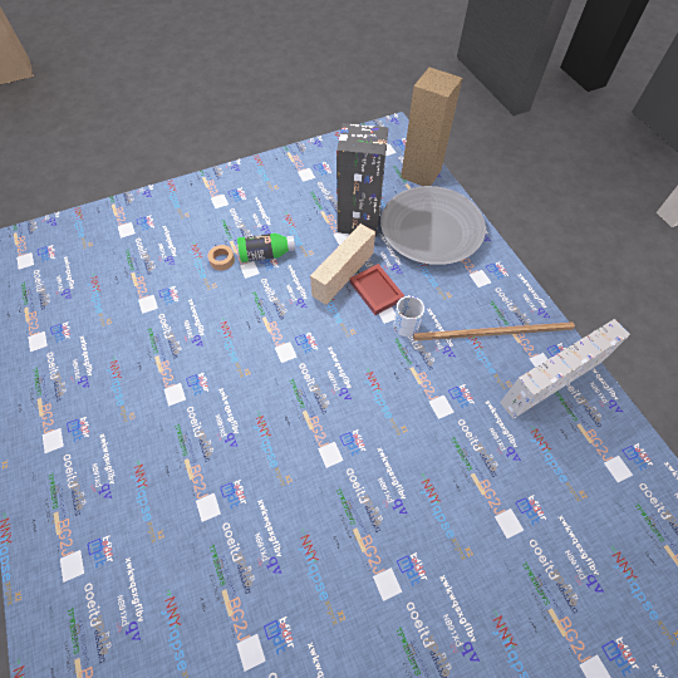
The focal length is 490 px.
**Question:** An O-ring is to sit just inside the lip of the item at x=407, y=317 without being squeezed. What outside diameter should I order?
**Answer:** about 45 mm

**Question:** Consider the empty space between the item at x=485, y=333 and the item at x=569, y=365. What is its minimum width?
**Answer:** about 43 mm

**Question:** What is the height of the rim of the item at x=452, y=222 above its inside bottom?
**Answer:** about 25 mm

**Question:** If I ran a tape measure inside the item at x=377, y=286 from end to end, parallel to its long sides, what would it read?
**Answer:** about 74 mm

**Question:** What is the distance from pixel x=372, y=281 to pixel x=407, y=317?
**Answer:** about 102 mm

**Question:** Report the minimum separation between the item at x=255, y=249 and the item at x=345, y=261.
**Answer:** about 87 mm

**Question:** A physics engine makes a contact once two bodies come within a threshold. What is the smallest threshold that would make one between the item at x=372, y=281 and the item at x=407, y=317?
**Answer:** about 26 mm

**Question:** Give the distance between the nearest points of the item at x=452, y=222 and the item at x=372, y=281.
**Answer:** about 45 mm

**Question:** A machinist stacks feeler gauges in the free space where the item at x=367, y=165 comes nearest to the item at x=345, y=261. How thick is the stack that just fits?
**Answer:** about 28 mm

